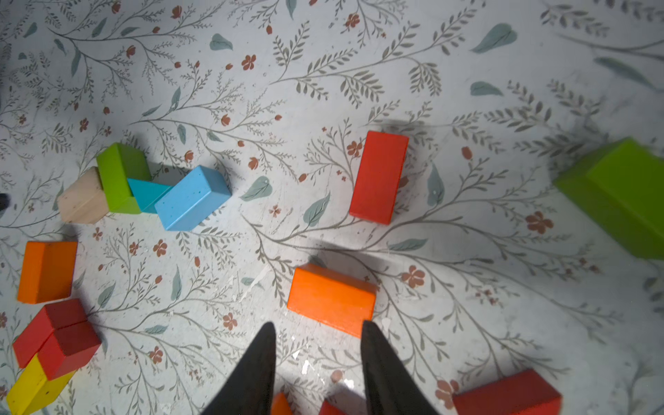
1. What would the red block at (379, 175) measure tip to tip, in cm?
5.9cm
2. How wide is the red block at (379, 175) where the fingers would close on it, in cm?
2.9cm
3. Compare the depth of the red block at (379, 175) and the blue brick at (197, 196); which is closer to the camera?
The red block
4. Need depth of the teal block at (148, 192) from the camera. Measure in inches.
8.5in
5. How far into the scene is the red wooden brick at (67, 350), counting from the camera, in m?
0.222m
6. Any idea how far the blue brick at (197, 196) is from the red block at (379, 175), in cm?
15.3cm
